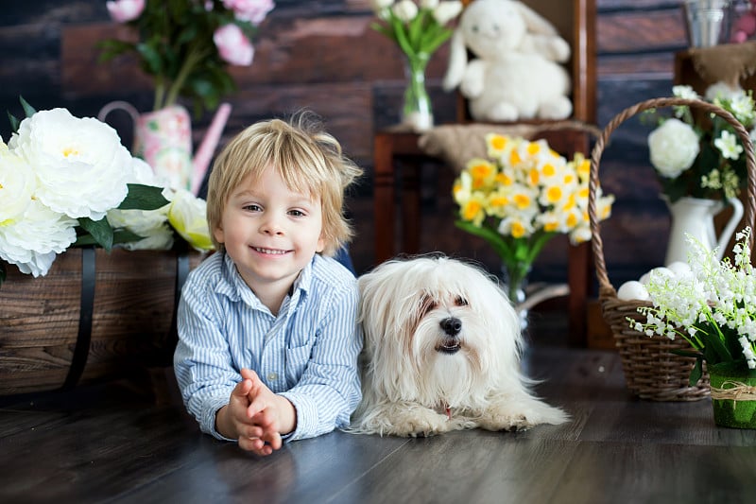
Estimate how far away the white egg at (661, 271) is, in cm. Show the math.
Edge pixels: (638, 280), (671, 268)
Real size ≈ 6.0 cm
Apparent size = √((671 - 638)² + (280 - 268)²) = 35 px
Focal length ≈ 880 px
Depth = focal length · real size / apparent size = 880 · 6.0 / 35 = 150.9 cm
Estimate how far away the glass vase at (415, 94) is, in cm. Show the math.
Edge pixels: (417, 59), (417, 131)
Real size ≈ 20.6 cm
Apparent size = 131 - 59 = 72 px
Depth = focal length · real size / apparent size = 880 · 20.6 / 72 = 251.8 cm
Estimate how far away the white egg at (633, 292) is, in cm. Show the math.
Edge pixels: (617, 293), (648, 293)
Real size ≈ 5.8 cm
Apparent size = 648 - 617 = 31 px
Depth = focal length · real size / apparent size = 880 · 5.8 / 31 = 164.6 cm
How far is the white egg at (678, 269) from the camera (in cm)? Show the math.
Edge pixels: (667, 268), (690, 268)
Real size ≈ 4.4 cm
Apparent size = 690 - 667 = 23 px
Depth = focal length · real size / apparent size = 880 · 4.4 / 23 = 168.3 cm
